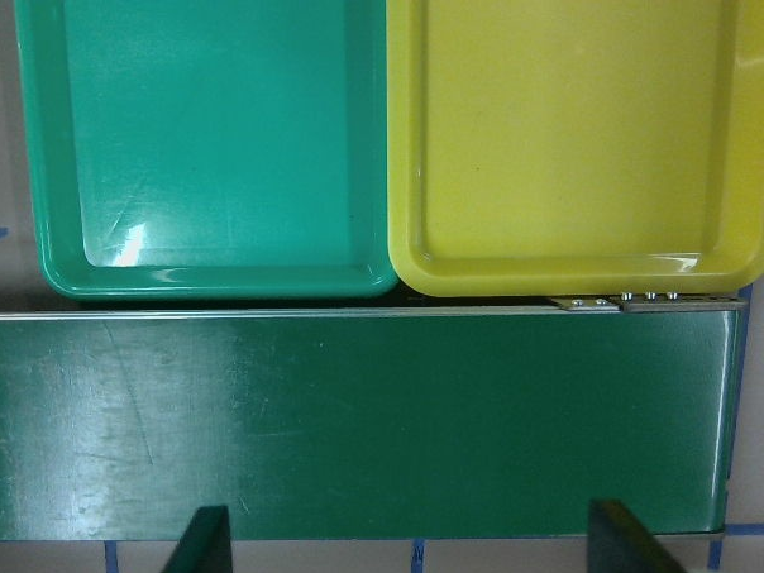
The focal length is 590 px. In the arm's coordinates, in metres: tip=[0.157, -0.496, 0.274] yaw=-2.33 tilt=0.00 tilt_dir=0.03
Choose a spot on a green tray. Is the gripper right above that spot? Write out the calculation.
Green tray: pixel (205, 133)
Where the gripper would land: (383, 360)
Error right in the image ~ -0.119 m
Error up in the image ~ 0.152 m
Image right, in the arm's axes = (cos(yaw), sin(yaw)) = (cos(-2.33), sin(-2.33)) = (-0.688, -0.725)
Image up, in the arm's axes = (-sin(yaw), cos(yaw)) = (0.725, -0.688)
Move = error right * image right + error up * image up = -0.119 * (-0.688, -0.725) + 0.152 * (0.725, -0.688) = (0.192, -0.018) m
Target = tip + move = (0.157, -0.496) + (0.192, -0.018) = (0.349, -0.514) m
Length of the move = sqrt(0.192**2 + (-0.018)**2) = 0.193 m
Lined up (within 0.02 m)? 0.193 >= 0.02, so no
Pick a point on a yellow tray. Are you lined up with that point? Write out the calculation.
Yellow tray: pixel (577, 144)
Where the gripper would land: (383, 360)
Error right in the image ~ 0.140 m
Error up in the image ~ 0.139 m
Image right, in the arm's axes = (cos(yaw), sin(yaw)) = (cos(-2.33), sin(-2.33)) = (-0.688, -0.725)
Image up, in the arm's axes = (-sin(yaw), cos(yaw)) = (0.725, -0.688)
Move = error right * image right + error up * image up = 0.140 * (-0.688, -0.725) + 0.139 * (0.725, -0.688) = (0.004, -0.197) m
Target = tip + move = (0.157, -0.496) + (0.004, -0.197) = (0.161, -0.693) m
Length of the move = sqrt(0.004**2 + (-0.197)**2) = 0.197 m
Lined up (within 0.02 m)? 0.197 >= 0.02, so no
